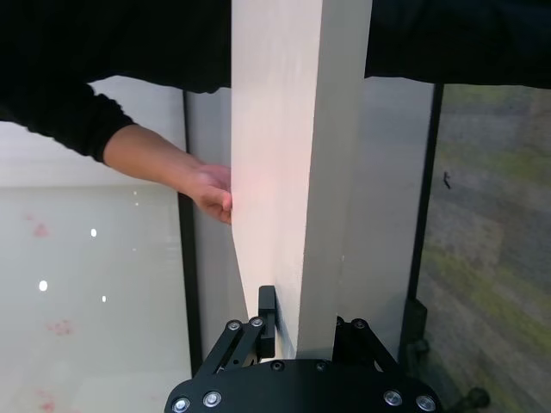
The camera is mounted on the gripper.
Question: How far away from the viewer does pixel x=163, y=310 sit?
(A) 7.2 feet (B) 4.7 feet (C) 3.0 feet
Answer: (B) 4.7 feet

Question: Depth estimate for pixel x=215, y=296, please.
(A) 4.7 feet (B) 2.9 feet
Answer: (A) 4.7 feet

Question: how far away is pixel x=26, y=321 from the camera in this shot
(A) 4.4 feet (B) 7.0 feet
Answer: (A) 4.4 feet

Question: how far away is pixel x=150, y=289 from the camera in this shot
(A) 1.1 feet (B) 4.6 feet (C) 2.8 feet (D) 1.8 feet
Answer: (B) 4.6 feet

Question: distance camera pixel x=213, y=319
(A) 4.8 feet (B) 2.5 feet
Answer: (A) 4.8 feet

